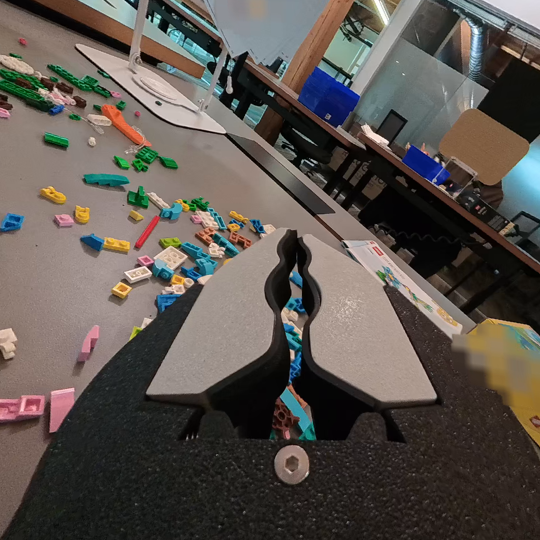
* **pixel (452, 240) depth value:** 144 cm
* **pixel (311, 335) depth value:** 8 cm
* **pixel (224, 481) depth value:** 5 cm
* **pixel (402, 11) depth value:** 313 cm
* **pixel (83, 265) depth value:** 20 cm
* **pixel (412, 280) depth value:** 50 cm
* **pixel (22, 291) observed depth:** 17 cm
* **pixel (224, 481) distance from pixel (412, 280):** 52 cm
